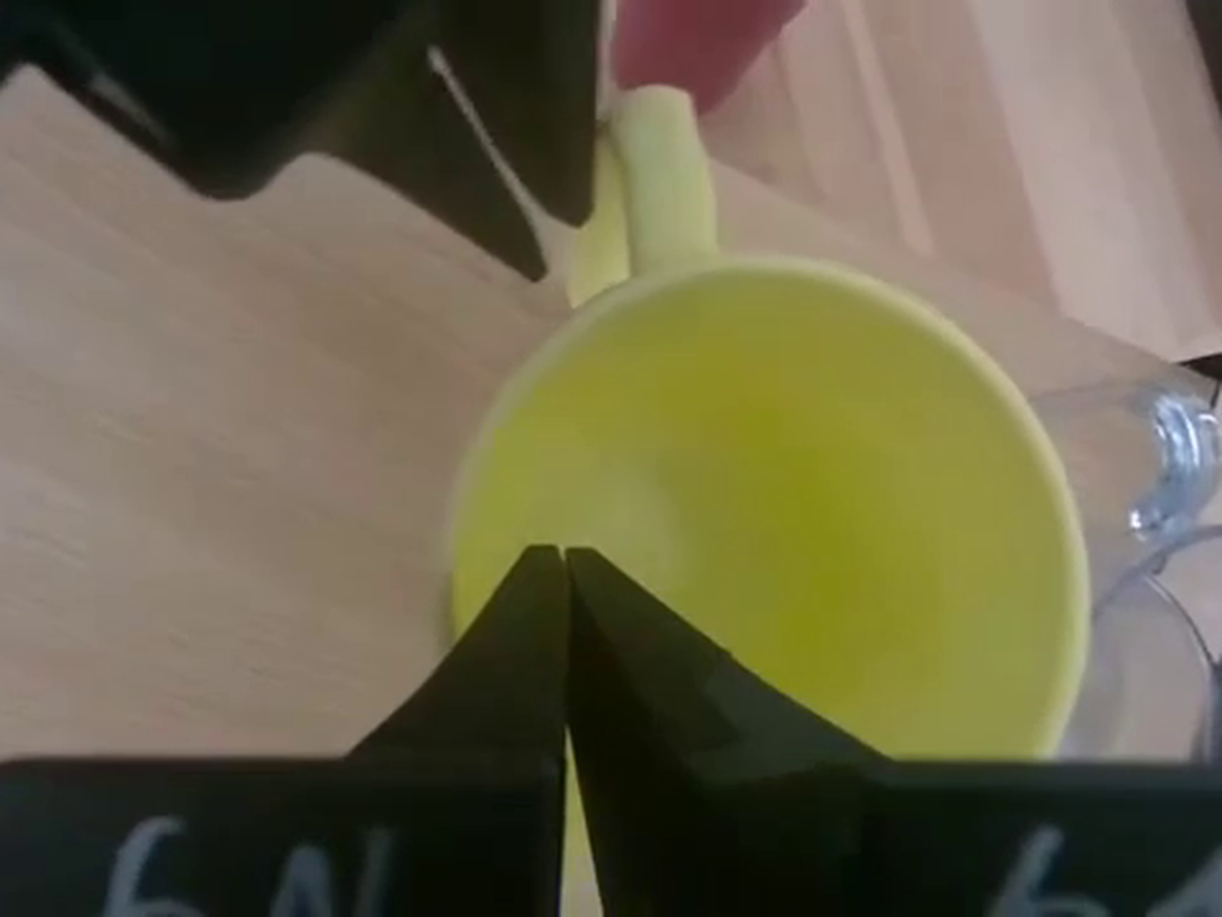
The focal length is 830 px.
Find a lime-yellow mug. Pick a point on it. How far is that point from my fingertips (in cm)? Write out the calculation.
Where the fingertips would meet: pixel (572, 597), depth ≈ 10.9 cm
Lime-yellow mug: pixel (775, 533), depth ≈ 14.8 cm
Ahead = object depth - fingertip depth = 14.8 - 10.9 = 3.9 cm
Right of the fingertips ≈ 4.0 cm
Down from the fingertips ≈ -0.5 cm
Total distance = √(ahead² + right² + down²) = √(3.9² + 4.0² + (-0.5)²) = 5.6 cm
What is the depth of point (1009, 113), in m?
0.37
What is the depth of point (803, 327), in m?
0.12
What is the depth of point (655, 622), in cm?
8.0
